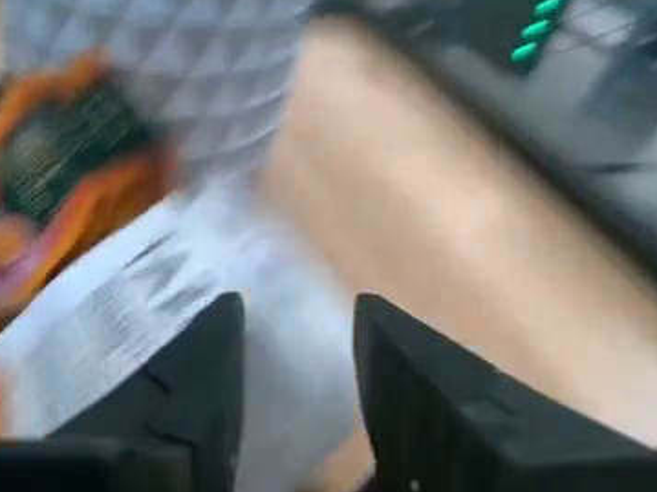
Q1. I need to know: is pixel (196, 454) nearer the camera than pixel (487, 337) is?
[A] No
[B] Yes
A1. B

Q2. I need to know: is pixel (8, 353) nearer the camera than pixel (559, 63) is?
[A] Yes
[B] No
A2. A

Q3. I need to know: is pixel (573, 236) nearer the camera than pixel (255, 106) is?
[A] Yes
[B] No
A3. B

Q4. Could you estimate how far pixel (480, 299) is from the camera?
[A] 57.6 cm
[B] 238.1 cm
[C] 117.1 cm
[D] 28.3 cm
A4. D

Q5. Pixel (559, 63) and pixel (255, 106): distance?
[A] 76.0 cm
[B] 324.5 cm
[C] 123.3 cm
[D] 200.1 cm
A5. B

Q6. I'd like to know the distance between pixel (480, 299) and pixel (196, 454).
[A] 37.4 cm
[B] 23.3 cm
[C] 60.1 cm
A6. B

